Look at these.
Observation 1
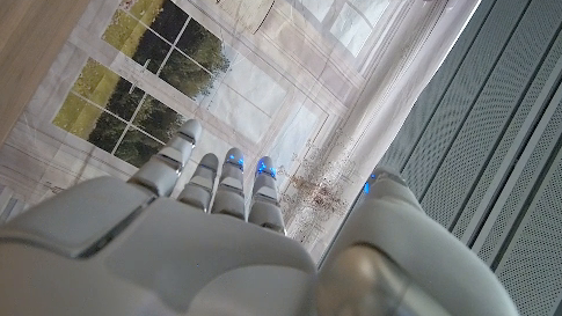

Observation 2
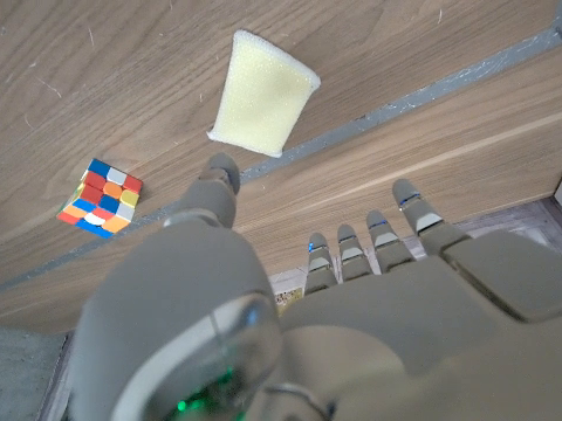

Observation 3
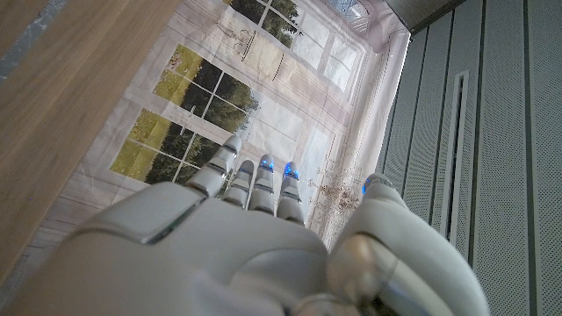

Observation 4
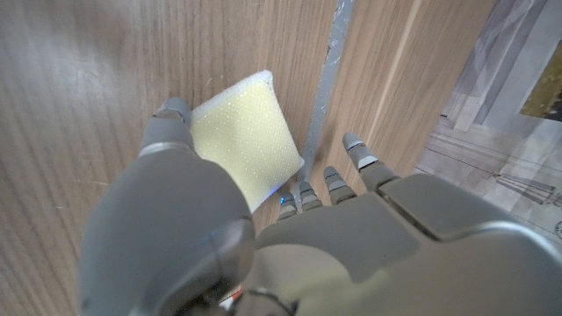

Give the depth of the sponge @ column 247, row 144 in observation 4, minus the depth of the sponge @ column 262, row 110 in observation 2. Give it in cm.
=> -9.6
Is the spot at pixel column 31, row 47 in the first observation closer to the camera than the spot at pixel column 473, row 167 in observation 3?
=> yes
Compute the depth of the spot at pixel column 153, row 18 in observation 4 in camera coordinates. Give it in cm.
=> 11.6
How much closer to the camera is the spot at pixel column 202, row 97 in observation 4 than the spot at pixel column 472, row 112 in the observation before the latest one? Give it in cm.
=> 108.6
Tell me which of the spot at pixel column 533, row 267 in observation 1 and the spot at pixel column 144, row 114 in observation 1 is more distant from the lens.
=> spot at pixel column 533, row 267 in observation 1
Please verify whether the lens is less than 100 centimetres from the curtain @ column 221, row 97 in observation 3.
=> yes
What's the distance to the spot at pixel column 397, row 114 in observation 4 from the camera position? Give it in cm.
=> 27.1
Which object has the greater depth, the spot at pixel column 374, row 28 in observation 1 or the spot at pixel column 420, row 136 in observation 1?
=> spot at pixel column 420, row 136 in observation 1
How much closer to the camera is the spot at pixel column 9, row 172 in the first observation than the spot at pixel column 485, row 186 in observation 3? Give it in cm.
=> 55.7
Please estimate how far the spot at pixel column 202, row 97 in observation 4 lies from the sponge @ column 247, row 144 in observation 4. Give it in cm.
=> 4.6
